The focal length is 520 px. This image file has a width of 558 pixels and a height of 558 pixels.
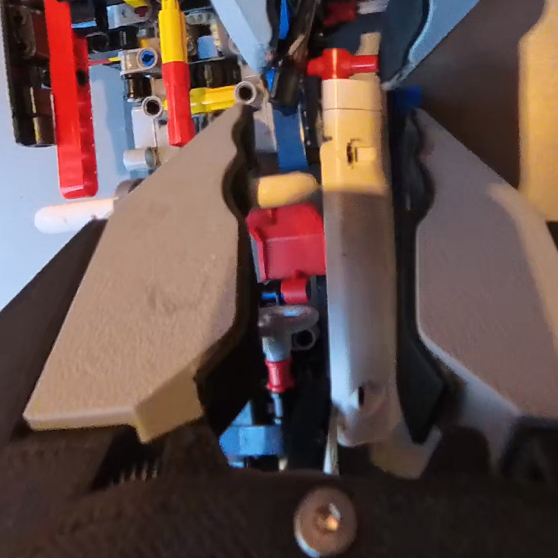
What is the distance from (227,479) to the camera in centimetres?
6.1

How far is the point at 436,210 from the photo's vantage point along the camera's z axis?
0.303 feet

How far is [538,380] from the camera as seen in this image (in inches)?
2.69

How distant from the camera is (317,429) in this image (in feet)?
0.491

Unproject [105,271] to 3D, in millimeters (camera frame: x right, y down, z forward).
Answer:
(-27, -2, 88)

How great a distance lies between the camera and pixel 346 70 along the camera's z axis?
0.417 feet

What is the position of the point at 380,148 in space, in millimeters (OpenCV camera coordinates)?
(27, -35, 132)

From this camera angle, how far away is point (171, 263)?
88mm

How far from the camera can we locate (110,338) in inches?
3.08

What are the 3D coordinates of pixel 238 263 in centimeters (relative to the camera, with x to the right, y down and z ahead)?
(-0.6, -0.4, 8.7)

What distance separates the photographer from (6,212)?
0.222 meters

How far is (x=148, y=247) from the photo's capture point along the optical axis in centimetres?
9.1
